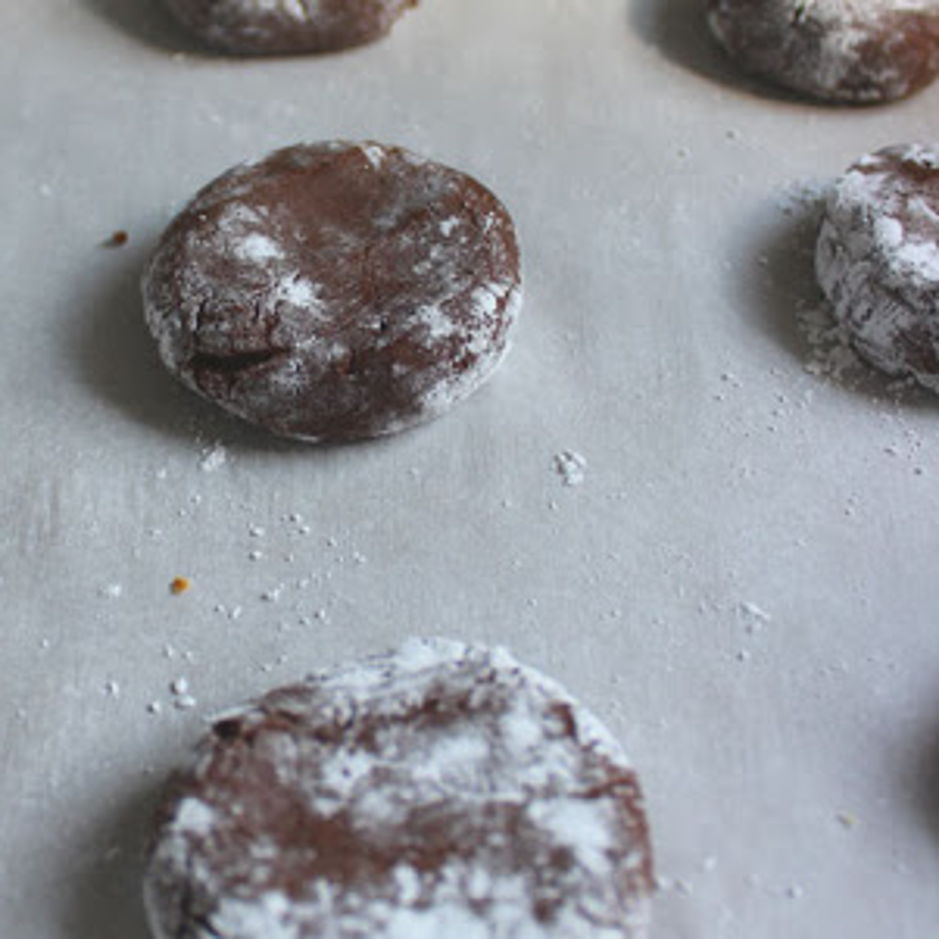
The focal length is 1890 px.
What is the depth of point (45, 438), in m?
0.233
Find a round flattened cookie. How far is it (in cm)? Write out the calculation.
Location: (403, 865)
Endpoints: (154, 915), (641, 822)
Span in the image = √((641 - 154)² + (915 - 822)²) = 496 px
Physical span ≈ 4.8 cm
Distance = focal length · physical span / span in the image = 1890 · 4.8 / 496 = 18.3 cm
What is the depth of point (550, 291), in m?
0.248
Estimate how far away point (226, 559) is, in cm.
21.9
